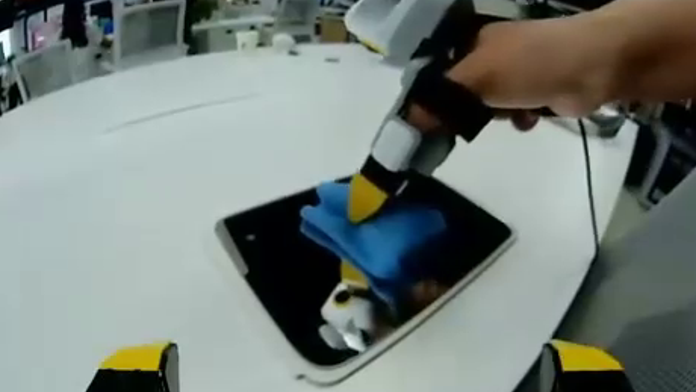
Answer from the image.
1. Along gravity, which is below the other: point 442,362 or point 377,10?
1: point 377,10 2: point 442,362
2
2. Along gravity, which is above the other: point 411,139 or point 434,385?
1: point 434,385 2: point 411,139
2
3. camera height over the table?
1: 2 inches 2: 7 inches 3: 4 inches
2
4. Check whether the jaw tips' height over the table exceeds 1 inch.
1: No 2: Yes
2
